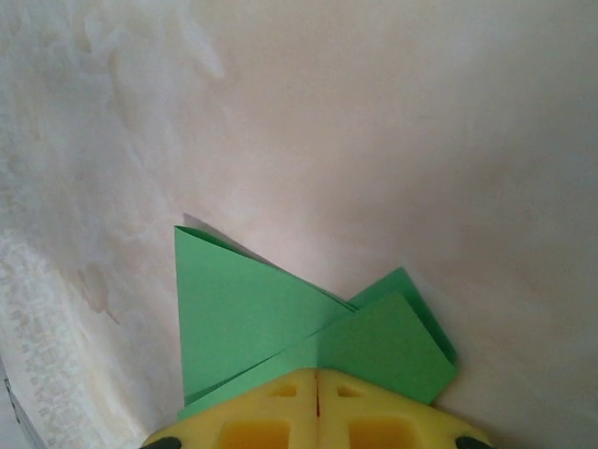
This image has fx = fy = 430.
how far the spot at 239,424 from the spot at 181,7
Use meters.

roughly 0.087 m

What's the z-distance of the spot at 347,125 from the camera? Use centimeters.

Maybe 7.1 cm.

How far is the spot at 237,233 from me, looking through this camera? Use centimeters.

It's about 10.3 cm away.

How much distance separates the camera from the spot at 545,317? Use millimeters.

Maybe 55 mm.

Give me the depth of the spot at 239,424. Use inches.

2.8 in.

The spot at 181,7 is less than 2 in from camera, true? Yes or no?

no

